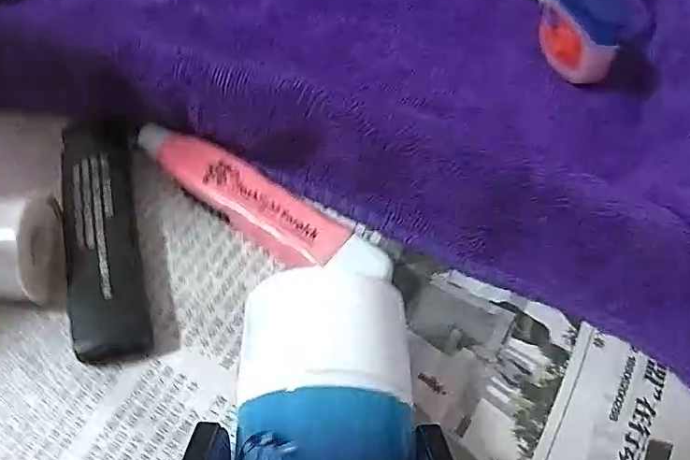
[request] Looking through the camera, which side of the black tube at x=103, y=242 does the pink tube at x=255, y=200 not sit on, right or left?
[reply] Left
[request] The arm nudges the pink tube at x=255, y=200 directly toward the black tube at x=103, y=242. In which image direction does the pink tube at x=255, y=200 move, right or left?
[reply] Left
